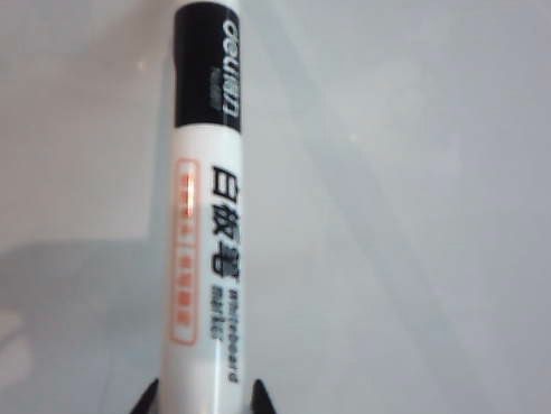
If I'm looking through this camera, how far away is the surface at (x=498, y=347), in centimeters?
22.5
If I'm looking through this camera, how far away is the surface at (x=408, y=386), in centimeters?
23.3
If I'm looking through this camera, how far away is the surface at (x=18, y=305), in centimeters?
22.9
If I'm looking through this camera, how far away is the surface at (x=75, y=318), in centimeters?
22.6
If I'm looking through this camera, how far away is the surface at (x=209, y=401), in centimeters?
8.6
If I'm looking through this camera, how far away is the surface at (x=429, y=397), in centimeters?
23.4
